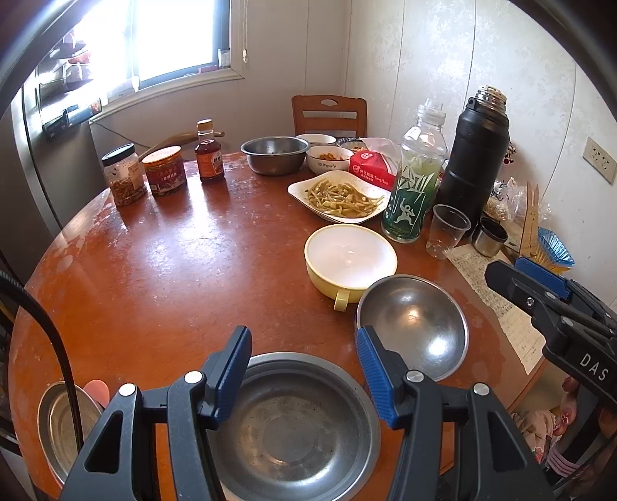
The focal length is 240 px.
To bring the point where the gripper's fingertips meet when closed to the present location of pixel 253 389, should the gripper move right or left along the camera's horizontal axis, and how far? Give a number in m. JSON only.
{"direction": "left", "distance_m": 0.049}

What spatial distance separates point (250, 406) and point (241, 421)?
0.018 metres

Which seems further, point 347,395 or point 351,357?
point 351,357

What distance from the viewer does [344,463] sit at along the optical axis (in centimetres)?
15.0

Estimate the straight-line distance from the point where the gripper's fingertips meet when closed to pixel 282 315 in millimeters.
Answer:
147

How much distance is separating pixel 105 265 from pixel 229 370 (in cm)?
40.6

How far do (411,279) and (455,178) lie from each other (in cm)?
24.5

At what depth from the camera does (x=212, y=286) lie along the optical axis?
0.298 metres

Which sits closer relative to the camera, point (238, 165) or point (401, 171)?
point (401, 171)

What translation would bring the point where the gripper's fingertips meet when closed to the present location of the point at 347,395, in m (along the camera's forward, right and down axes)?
(0.048, 0.035, 0.073)

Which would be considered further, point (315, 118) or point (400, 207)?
point (315, 118)

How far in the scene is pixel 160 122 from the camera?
3.092 ft

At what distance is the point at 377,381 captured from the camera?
0.083 m

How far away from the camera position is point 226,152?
48.44 inches

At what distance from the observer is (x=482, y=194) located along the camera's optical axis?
12.58 inches

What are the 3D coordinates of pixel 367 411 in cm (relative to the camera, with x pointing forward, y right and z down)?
(16.1, 4.9, 11.5)

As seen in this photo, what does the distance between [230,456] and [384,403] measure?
6.56 inches

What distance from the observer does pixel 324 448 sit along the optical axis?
0.170 metres

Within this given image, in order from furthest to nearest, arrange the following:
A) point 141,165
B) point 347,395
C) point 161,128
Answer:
point 161,128, point 141,165, point 347,395

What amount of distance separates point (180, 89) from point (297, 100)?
2.128ft

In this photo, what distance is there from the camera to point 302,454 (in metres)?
0.166

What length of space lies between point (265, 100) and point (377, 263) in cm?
128.5

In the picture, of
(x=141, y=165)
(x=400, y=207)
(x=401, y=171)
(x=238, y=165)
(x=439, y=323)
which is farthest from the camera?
(x=238, y=165)

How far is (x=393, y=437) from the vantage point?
176 mm

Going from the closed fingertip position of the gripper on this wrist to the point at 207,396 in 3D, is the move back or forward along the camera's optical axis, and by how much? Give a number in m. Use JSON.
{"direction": "back", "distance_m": 0.061}

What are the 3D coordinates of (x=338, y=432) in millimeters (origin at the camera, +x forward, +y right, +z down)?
(181, 30, 153)

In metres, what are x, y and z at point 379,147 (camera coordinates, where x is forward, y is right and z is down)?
(0.423, 0.150, -0.248)
